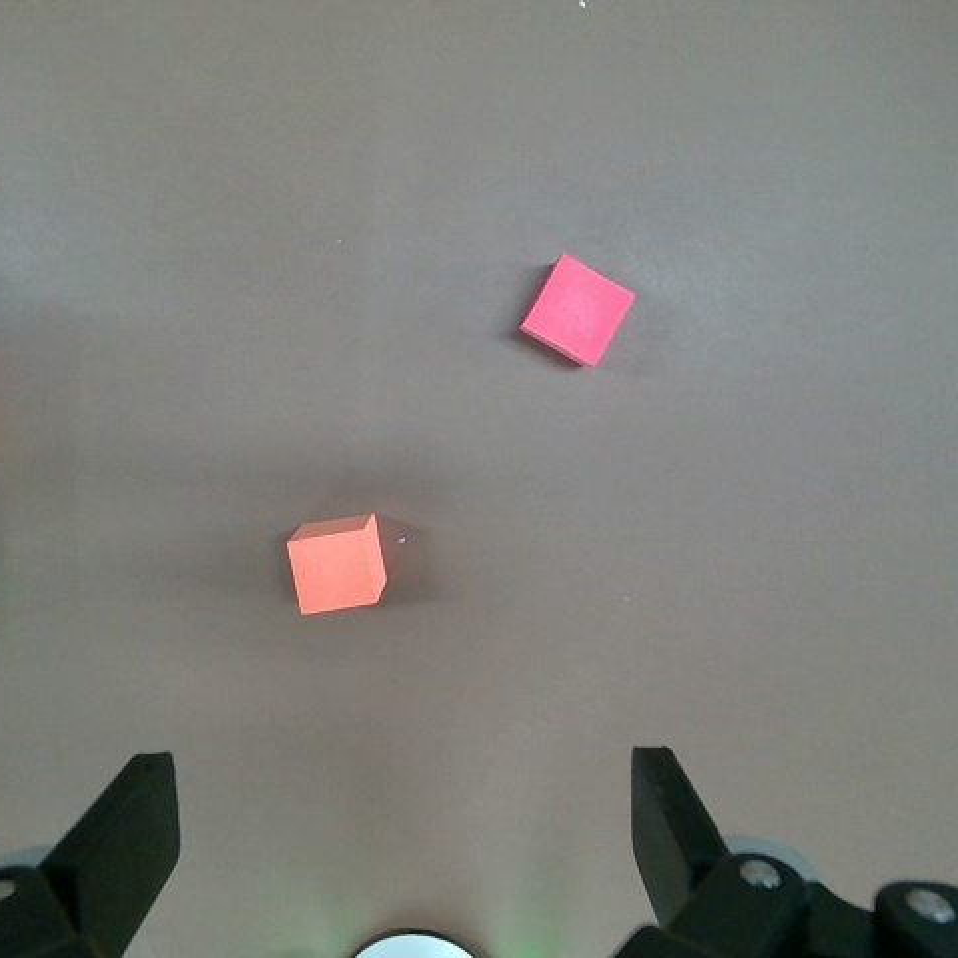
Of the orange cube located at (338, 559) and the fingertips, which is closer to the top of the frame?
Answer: The orange cube located at (338, 559)
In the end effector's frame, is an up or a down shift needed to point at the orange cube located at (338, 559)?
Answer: Down
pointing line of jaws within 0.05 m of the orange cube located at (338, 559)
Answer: Nope
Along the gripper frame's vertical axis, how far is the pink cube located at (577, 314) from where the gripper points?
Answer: Up by 0.135 m
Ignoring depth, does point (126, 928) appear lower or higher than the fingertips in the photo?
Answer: Lower
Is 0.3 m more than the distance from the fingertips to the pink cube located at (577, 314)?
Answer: Nope
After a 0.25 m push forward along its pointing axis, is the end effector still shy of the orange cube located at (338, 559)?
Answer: Yep
